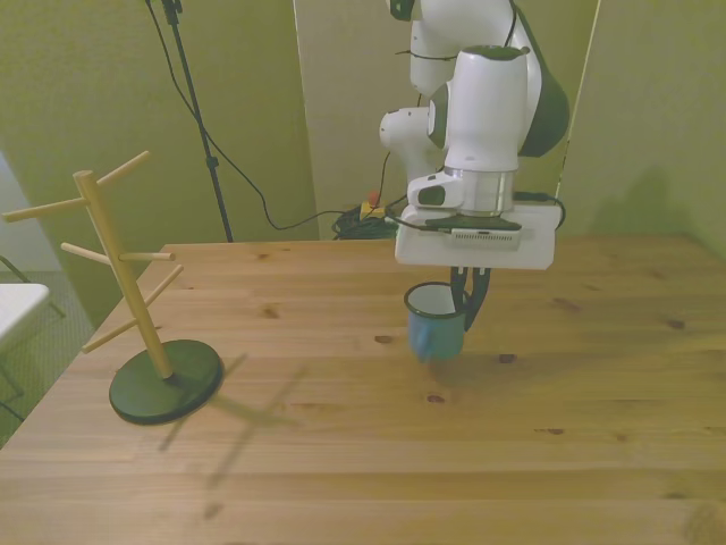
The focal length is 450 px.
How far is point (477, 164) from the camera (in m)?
0.498
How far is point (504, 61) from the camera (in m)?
0.463
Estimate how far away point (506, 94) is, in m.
0.469
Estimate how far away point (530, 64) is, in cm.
60.0
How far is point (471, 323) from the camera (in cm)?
60.5
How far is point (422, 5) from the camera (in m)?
0.672
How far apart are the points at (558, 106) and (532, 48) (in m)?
0.118
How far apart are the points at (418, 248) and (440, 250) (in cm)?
2.9
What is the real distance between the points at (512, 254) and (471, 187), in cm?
10.9
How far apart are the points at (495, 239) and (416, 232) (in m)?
0.097
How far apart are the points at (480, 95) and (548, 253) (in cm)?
21.0
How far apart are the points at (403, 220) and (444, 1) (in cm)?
34.8
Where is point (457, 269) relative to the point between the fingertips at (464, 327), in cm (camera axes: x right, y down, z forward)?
-1.9, -8.0, -4.3
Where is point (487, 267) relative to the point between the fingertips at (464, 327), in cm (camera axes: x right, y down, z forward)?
1.8, -8.3, -4.7
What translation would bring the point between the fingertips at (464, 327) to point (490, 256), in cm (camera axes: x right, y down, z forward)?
1.9, -9.7, -6.1
